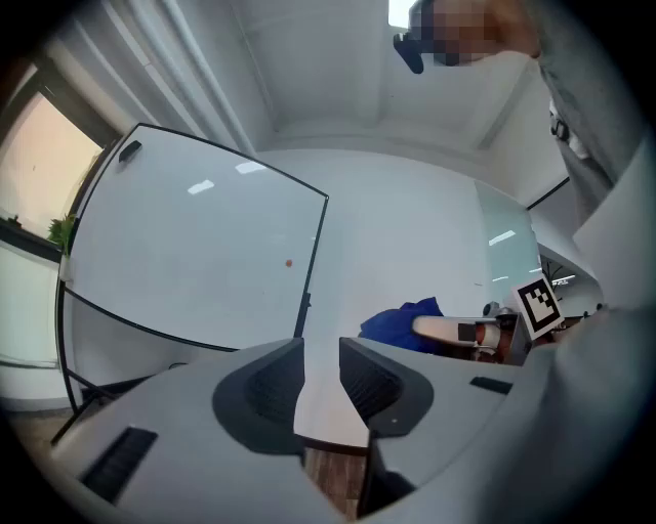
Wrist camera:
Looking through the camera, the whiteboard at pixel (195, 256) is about 51 cm away.
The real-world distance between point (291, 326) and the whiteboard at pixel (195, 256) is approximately 54 cm.
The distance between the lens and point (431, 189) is 116 cm.
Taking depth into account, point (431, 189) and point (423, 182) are 9 cm apart.
